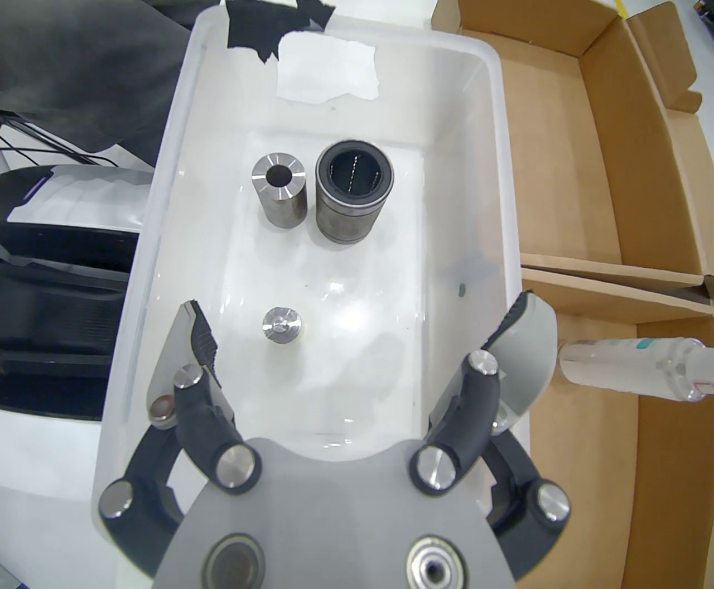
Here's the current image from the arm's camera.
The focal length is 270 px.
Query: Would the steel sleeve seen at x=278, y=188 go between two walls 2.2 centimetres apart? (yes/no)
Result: No
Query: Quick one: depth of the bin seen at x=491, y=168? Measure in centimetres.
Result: Roughly 16.0 centimetres
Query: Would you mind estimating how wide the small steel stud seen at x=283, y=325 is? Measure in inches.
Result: Roughly 1.0 inches
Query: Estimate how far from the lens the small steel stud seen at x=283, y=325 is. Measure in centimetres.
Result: Roughly 17.5 centimetres
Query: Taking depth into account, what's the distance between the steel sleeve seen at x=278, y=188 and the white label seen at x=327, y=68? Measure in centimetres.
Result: Roughly 9.7 centimetres
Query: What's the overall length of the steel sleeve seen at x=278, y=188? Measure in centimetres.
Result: Roughly 5.7 centimetres
